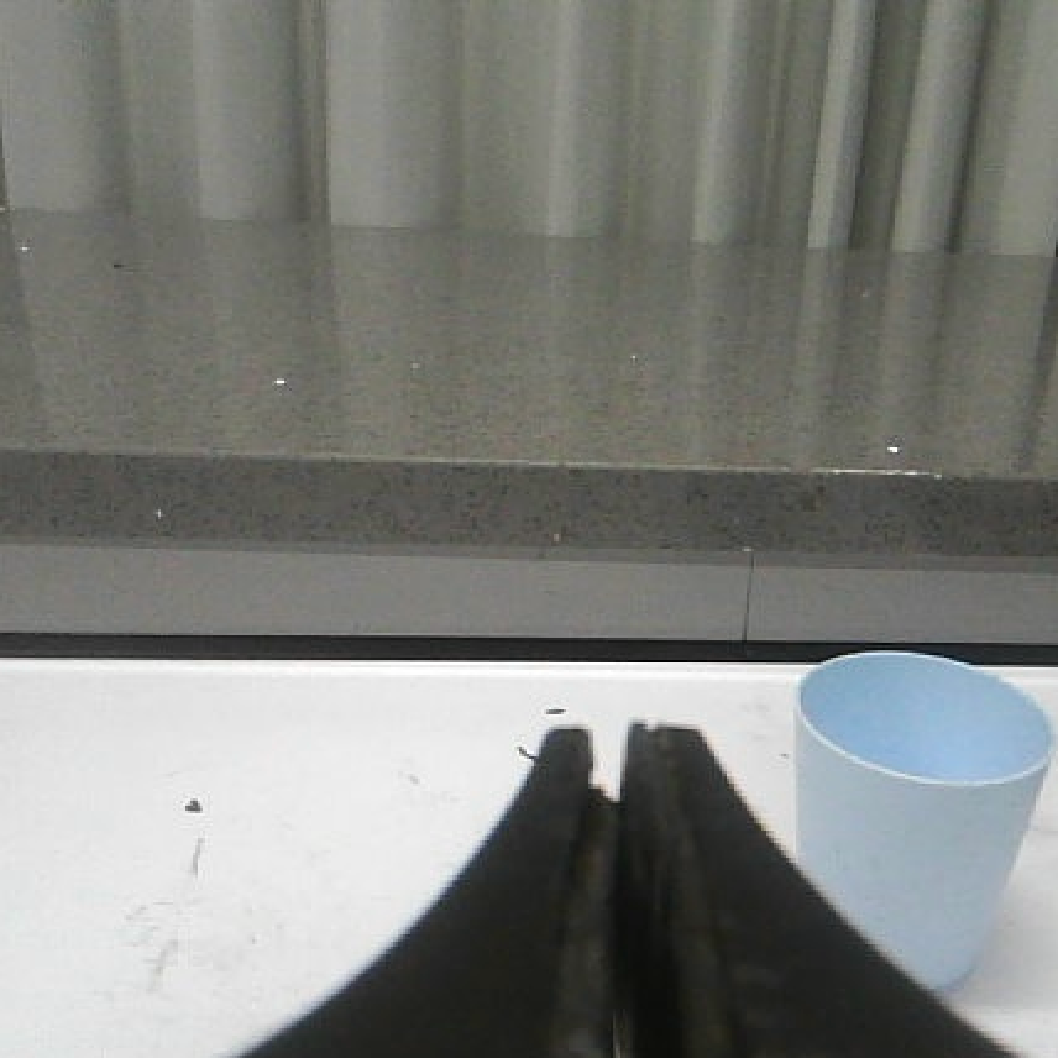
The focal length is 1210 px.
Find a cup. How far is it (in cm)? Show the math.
Pixel: (923, 802)
Edges: (795, 770), (1018, 851)
Apparent span = √((1018 − 795)² + (851 − 770)²) = 237 px
Actual span ≈ 6.7 cm
Depth = focal length × actual span ÷ apparent span = 1210 × 6.7 ÷ 237 = 34.2 cm
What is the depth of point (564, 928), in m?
0.083
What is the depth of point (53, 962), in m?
0.362
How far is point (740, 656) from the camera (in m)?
0.571
